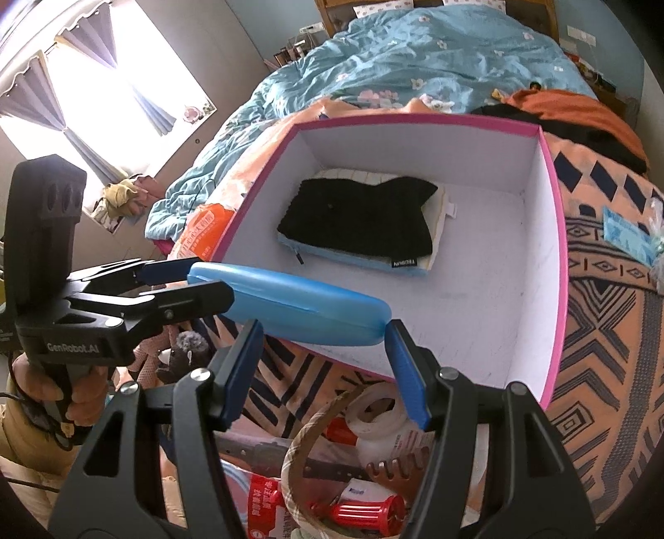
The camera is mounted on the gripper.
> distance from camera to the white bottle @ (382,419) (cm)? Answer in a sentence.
In camera coordinates, the white bottle @ (382,419) has a depth of 17.5 centimeters.
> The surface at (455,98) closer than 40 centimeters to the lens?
No.
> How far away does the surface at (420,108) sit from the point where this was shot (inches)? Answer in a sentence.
The camera is separated from the surface at (420,108) by 14.3 inches.
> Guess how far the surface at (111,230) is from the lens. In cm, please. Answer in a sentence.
From the viewpoint of this photo, the surface at (111,230) is 152.2 centimeters away.
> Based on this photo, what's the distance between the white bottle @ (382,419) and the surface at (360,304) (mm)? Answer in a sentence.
From the white bottle @ (382,419) to the surface at (360,304) it is 129 millimeters.
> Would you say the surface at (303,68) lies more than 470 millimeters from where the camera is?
Yes.
